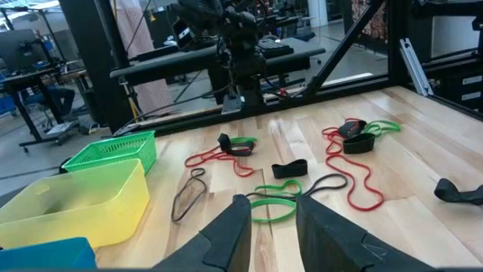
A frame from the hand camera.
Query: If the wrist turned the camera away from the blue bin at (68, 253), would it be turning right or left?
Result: Right.
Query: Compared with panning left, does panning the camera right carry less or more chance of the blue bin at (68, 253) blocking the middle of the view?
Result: Less.
